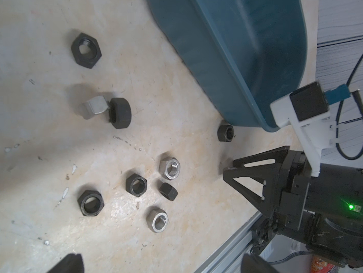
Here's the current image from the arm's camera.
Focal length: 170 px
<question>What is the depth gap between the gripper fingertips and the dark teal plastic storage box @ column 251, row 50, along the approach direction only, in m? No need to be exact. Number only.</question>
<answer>0.26</answer>
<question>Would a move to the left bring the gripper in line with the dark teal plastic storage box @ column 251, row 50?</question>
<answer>Nope</answer>
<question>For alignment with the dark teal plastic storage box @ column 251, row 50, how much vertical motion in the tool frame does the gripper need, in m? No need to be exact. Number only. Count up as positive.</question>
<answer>0.11</answer>
